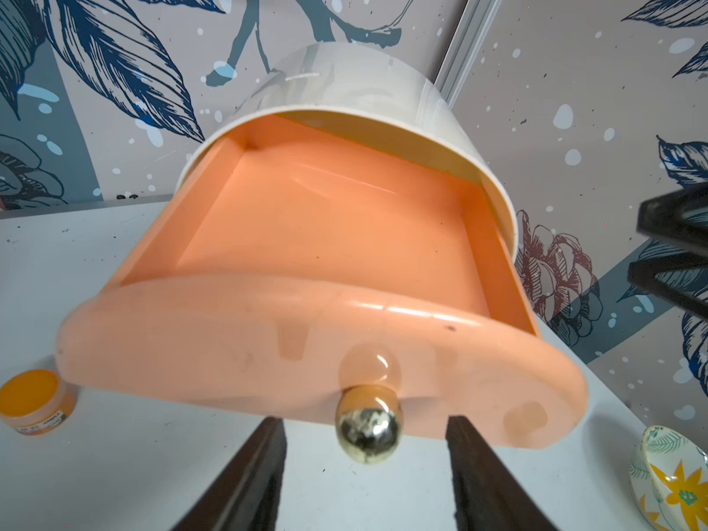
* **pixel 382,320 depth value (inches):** 3.0
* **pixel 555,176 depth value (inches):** 19.1
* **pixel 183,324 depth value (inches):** 3.2
